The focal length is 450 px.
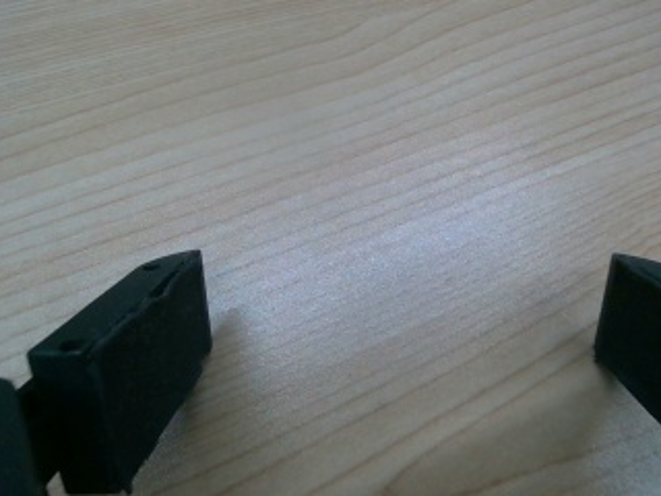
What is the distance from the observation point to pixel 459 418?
9.5 centimetres

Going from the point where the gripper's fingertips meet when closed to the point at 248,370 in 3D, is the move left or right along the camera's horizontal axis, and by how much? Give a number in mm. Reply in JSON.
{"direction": "left", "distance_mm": 35}

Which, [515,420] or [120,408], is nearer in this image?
[120,408]

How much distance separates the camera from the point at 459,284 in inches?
4.27

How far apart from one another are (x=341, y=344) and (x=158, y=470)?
1.81 inches

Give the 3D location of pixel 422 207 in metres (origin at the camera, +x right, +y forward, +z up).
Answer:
(0.025, 0.118, 0.011)

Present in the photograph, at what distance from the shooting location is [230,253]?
0.12 meters

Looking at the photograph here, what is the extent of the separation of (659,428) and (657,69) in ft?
0.37

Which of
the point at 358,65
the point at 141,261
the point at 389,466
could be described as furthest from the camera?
the point at 358,65

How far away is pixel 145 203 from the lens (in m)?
0.12

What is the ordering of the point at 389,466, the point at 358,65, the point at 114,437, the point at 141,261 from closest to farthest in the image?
the point at 114,437 < the point at 389,466 < the point at 141,261 < the point at 358,65

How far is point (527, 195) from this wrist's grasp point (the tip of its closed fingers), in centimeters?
4.3

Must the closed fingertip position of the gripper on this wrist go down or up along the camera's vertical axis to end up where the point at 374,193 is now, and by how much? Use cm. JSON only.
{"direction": "up", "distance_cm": 2.2}

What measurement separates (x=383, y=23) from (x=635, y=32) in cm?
8.5

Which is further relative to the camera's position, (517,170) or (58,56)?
(58,56)

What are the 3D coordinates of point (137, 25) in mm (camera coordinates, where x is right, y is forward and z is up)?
(-65, 155, 75)

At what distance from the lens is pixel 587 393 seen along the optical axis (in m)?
0.10

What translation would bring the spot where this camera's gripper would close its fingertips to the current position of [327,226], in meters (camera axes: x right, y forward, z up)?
(-0.018, 0.005, 0.013)

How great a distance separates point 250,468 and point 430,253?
0.06m

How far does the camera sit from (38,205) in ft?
0.41

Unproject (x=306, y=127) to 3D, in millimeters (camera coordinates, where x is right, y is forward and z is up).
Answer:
(-7, 132, 35)

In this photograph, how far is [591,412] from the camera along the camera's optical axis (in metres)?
0.09

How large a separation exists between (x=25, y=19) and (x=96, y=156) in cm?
6.9

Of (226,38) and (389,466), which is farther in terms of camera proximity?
(226,38)

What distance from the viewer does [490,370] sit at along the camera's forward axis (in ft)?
0.32

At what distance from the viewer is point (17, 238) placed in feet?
0.40

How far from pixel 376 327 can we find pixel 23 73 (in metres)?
0.14
